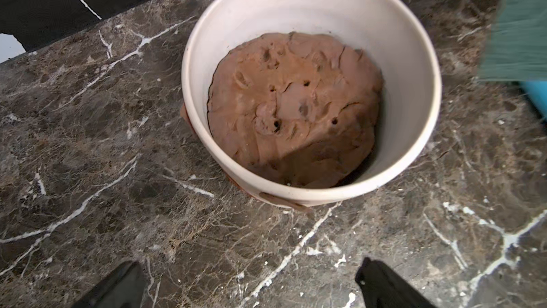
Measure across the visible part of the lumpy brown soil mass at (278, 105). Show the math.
Actual size ≈ 17.5 cm
Endpoints: (209, 95), (376, 120)
Size in pixels = sqrt((376 - 209)^2 + (120 - 95)^2) = 169 px
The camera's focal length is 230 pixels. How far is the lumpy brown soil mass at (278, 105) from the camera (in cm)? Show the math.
Distance from the camera = focal length * actual size / size in pixels = 230 * 17.5 / 169 = 23.8 cm
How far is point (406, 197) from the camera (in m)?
0.308
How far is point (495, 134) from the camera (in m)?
0.325
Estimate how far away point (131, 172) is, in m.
0.348
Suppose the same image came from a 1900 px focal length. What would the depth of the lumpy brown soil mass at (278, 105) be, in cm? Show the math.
Distance from the camera = focal length * actual size / size in pixels = 1900 * 17.5 / 169 = 196.7 cm
